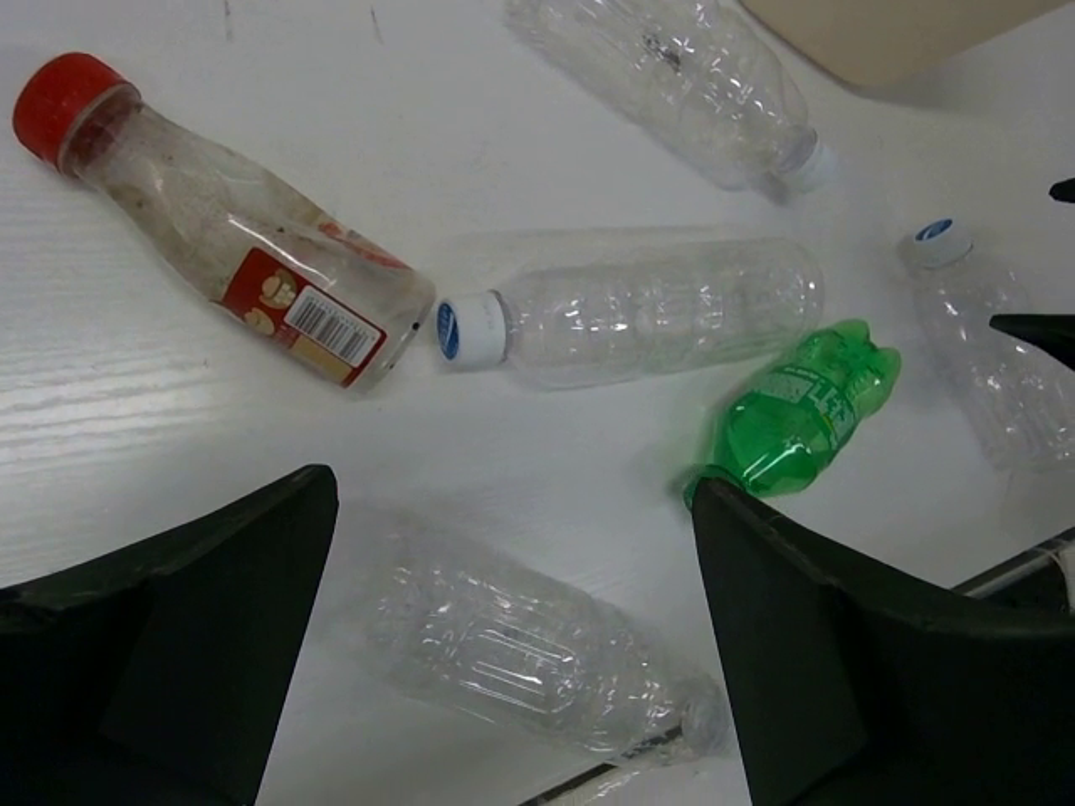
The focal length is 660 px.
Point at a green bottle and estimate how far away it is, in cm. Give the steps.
Location: (803, 407)
Endpoints: (748, 387), (830, 462)
Size in pixels = √((830 - 748)² + (462 - 387)²) = 111 px
Real size ≈ 5.9 cm
Distance from the camera = focal length × real size / size in pixels = 660 × 5.9 / 111 = 35.1 cm
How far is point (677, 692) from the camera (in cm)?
36.6
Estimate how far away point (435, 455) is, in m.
0.305
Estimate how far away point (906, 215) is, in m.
0.493
